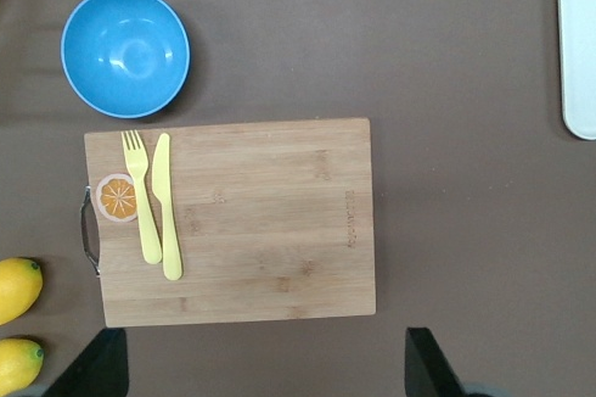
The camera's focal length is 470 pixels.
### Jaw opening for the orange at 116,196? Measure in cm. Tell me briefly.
Approximately 4.3 cm.

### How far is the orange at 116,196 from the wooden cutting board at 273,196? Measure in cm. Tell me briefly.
My estimate is 18.2 cm.

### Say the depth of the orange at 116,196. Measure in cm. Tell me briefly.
It's 54.6 cm away.

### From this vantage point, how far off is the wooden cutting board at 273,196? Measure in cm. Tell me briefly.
Roughly 54.9 cm.

